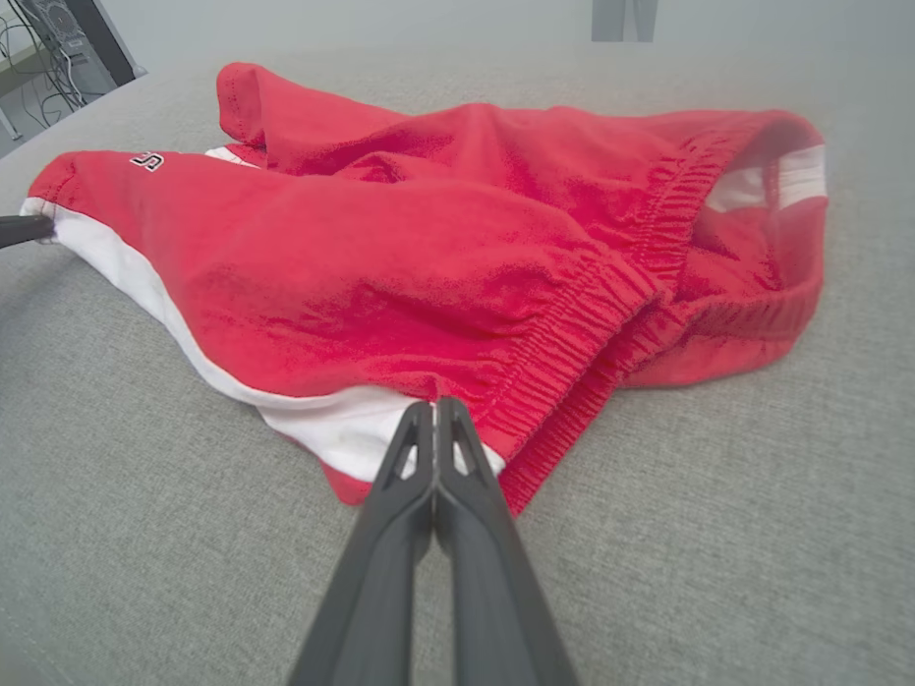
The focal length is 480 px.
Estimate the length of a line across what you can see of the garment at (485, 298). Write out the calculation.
Physical size ≈ 29.8 cm
Edges: (92, 264), (802, 327)
Size in pixels = √((802 - 92)² + (327 - 264)²) = 713 px
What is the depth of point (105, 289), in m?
0.253
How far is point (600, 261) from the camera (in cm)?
12.9
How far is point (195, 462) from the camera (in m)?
0.172
